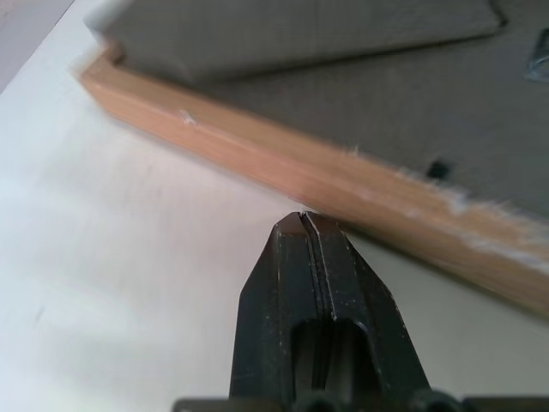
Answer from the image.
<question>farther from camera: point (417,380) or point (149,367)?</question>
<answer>Point (149,367)</answer>
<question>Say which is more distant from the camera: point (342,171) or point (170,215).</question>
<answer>Point (170,215)</answer>
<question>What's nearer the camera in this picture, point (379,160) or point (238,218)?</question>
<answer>Point (379,160)</answer>
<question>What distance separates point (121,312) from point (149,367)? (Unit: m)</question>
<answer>0.018 meters</answer>
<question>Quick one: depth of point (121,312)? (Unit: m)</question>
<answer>0.096 meters</answer>
